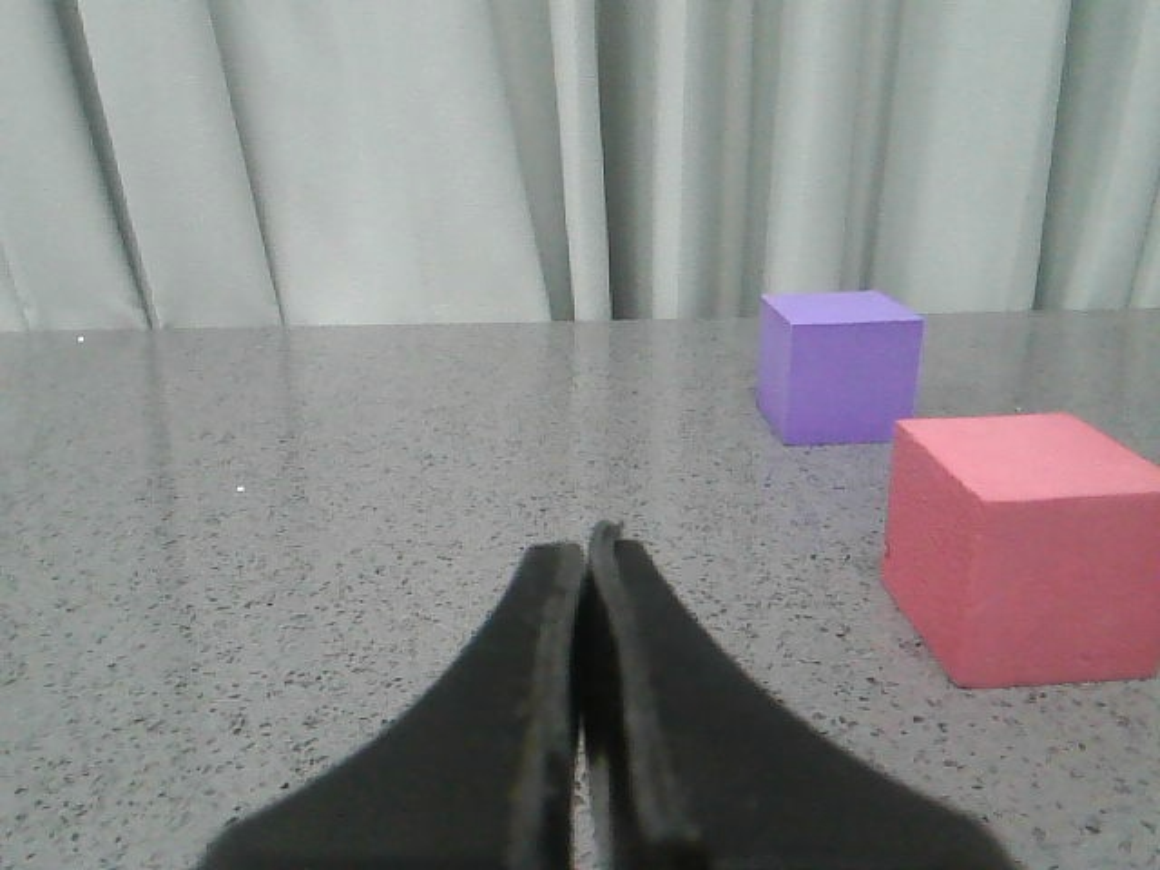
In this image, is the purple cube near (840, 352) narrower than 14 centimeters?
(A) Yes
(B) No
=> (A)
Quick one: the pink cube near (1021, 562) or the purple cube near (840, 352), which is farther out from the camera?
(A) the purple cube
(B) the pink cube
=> (A)
